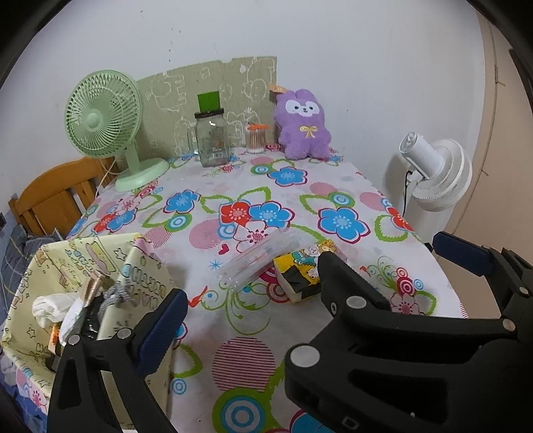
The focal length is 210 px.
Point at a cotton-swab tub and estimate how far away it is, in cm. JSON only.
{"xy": [256, 140], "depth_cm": 51.1}
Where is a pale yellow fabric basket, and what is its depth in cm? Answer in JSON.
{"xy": [147, 276], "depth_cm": 14.1}
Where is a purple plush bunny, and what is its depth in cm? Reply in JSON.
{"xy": [303, 125], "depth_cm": 45.3}
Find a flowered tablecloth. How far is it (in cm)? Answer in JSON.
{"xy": [253, 360], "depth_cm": 16.0}
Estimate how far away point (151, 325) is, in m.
0.075
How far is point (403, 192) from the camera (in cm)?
60.2
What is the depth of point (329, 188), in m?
0.380
